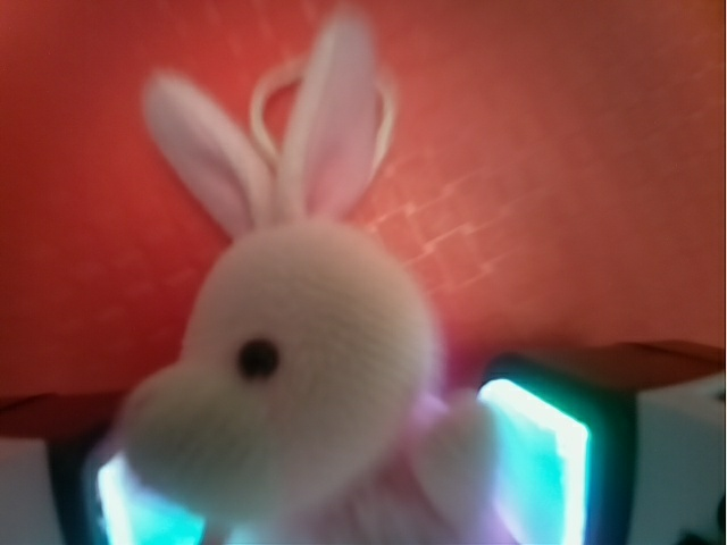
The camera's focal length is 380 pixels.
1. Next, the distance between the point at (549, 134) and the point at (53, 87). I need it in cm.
~10.7 cm
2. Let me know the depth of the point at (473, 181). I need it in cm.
~7.8 cm
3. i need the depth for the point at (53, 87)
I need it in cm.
~7.4 cm
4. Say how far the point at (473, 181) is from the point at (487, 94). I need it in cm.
~1.9 cm
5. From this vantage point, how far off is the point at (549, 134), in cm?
~7.8 cm
